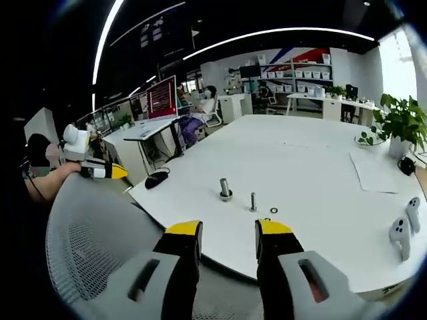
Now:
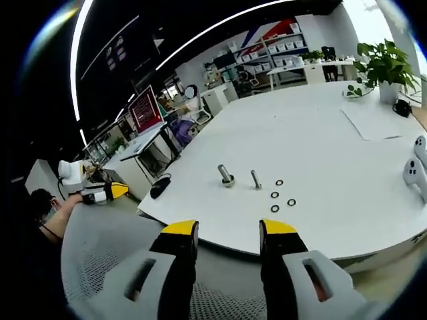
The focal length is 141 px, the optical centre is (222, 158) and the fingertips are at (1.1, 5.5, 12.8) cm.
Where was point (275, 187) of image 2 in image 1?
[269, 214]
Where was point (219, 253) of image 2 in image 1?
[208, 266]
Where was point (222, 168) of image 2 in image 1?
[224, 182]
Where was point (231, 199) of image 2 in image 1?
[226, 213]
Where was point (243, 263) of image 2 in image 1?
[232, 280]
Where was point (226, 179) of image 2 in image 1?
[224, 193]
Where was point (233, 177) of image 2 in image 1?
[231, 192]
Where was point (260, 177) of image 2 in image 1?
[257, 200]
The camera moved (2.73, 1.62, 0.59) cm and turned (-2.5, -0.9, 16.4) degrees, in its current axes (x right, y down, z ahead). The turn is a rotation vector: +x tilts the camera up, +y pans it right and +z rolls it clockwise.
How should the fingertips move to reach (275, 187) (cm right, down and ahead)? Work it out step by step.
Same point in image 1: (269, 214)
Lens distortion: small
Corrected for the turn = (269, 214) rotated by (2.5, 0.9, -16.4) degrees = (284, 192)
Shift in x = 284 − 275 = 9 px, too small to triangulate
Estimated depth ≈ 32.1 cm
Right of the camera ≈ 12.9 cm
Down from the camera ≈ 7.0 cm
From the fingertips = (right, down, depth) − fingertips = (12.9, 7.0, 32.1) − (1.1, 5.5, 12.8) = (11.8, 1.5, 19.3) cm
Is that point where the fingertips would close? no
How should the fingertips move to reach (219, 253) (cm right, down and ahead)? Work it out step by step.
Same point in image 1: (208, 266)
Lens distortion: too large to triangulate
Estimated depth ≈ 25.1 cm
Right of the camera ≈ -0.7 cm
Down from the camera ≈ 20.0 cm
From the fingertips = (right, down, depth) − fingertips = (-0.7, 20.0, 25.1) − (1.1, 5.5, 12.8) = (-1.8, 14.5, 12.3) cm
Is that point where the fingertips would close? no
